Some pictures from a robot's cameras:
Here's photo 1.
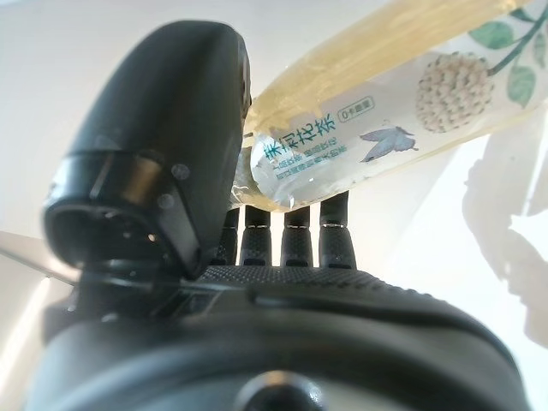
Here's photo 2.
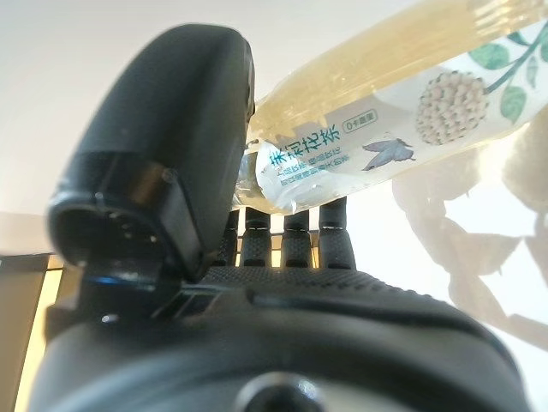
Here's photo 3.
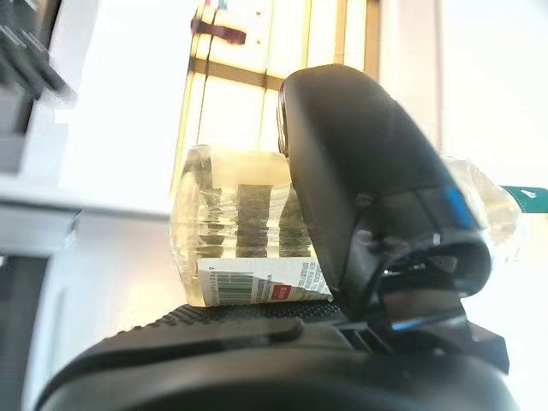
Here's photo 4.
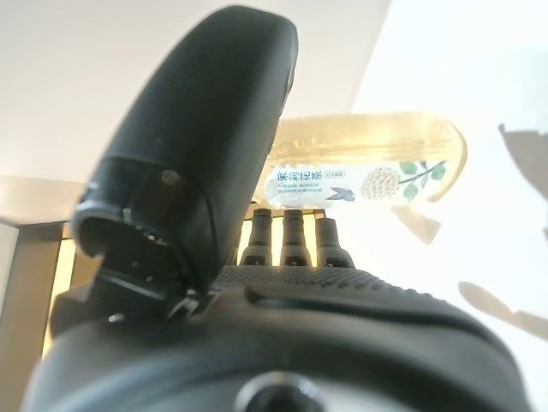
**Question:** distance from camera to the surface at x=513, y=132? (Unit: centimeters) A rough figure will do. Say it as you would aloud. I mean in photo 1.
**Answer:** eighteen centimetres

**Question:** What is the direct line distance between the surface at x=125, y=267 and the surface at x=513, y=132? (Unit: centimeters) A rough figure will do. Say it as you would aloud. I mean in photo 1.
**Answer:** twenty-five centimetres

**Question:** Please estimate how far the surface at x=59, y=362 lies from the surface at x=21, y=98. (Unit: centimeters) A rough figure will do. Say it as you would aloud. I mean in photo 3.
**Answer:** thirty centimetres

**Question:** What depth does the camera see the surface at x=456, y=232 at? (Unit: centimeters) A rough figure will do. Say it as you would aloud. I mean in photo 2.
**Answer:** eighteen centimetres

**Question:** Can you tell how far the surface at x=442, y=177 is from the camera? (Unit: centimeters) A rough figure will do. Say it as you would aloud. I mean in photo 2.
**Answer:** nineteen centimetres

